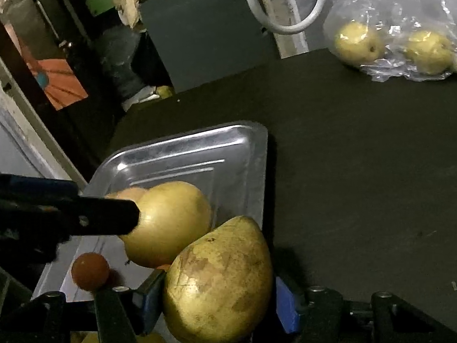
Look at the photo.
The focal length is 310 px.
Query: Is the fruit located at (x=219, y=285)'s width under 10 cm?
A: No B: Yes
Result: B
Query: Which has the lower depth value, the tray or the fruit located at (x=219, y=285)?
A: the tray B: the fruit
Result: B
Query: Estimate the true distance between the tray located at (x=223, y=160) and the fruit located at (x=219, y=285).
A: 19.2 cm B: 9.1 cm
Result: A
